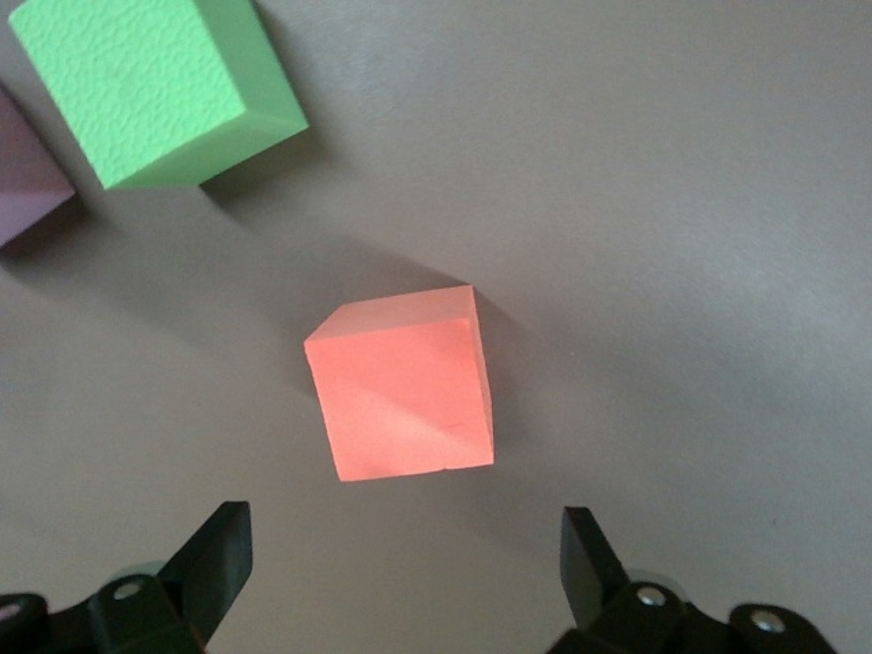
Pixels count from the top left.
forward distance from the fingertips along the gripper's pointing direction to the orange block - 1.3 inches
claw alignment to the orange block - left by 0.1 inches, then up by 1.5 inches
